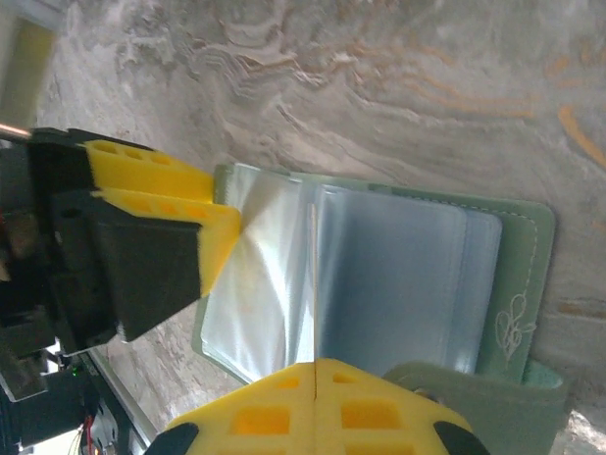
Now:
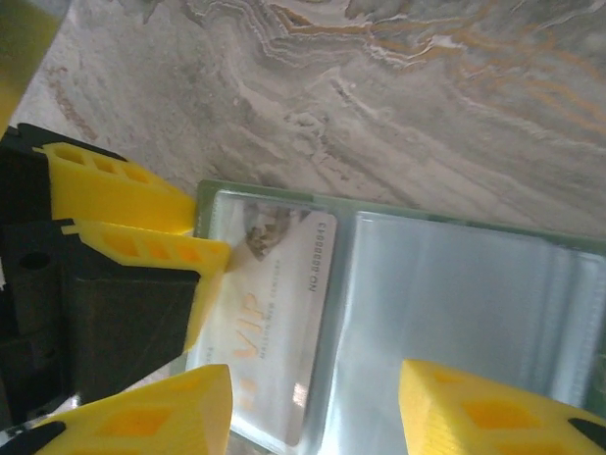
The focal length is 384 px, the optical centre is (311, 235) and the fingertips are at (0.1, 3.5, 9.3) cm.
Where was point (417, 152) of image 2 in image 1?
[336, 151]
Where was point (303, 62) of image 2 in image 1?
[258, 95]
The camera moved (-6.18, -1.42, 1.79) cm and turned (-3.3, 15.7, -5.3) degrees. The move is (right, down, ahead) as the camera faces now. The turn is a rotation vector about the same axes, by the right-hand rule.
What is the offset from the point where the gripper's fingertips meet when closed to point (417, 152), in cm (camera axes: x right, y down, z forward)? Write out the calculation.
Same point in image 1: (336, 151)
Lens distortion: small
Corrected for the turn = (336, 151) rotated by (3.3, -15.7, 5.3) degrees = (238, 124)
Parallax in x = 238 - 417 = -179 px
Pixels from centre = 238 - 311 = -73 px
Depth = (focal length × move right - pixels from centre × move ahead) / parallax = (384 × (-6.18) - (-73) × 1.79) / (-179) = (-2373.12 - (-130.67)) / (-179) = -2242.45 / (-179) = 12.5 cm
Right of the camera = (x - centre x) × depth / focal length = (417 - 311) × 12.5 / 384 = 3.5 cm
Down from the camera = (y - centre y) × depth / focal length = (152 - 235) × 12.5 / 384 = -2.7 cm
Offset = (right, down, depth) - fingertips = (3.5, -2.7, 12.5) - (0.1, 3.5, 9.3) = (3.4, -6.2, 3.2) cm
Is that point where the fingertips would close? no
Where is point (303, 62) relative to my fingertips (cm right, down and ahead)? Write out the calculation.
Same point in image 1: (258, 95)
Lens distortion: small
Corrected for the turn = (258, 95) rotated by (3.3, -15.7, 5.3) degrees = (157, 47)
Parallax in x = 157 - 303 = -146 px
Pixels from centre = 157 - 311 = -154 px
Depth = (focal length × move right - pixels from centre × move ahead) / parallax = (384 × (-6.18) - (-154) × 1.79) / (-146) = (-2373.12 - (-275.66)) / (-146) = -2097.46 / (-146) = 14.4 cm
Right of the camera = (x - centre x) × depth / focal length = (303 - 311) × 14.4 / 384 = -0.3 cm
Down from the camera = (y - centre y) × depth / focal length = (62 - 235) × 14.4 / 384 = -6.5 cm
Offset = (right, down, depth) - fingertips = (-0.3, -6.5, 14.4) - (0.1, 3.5, 9.3) = (-0.4, -10.0, 5.1) cm
Is that point where the fingertips would close? no
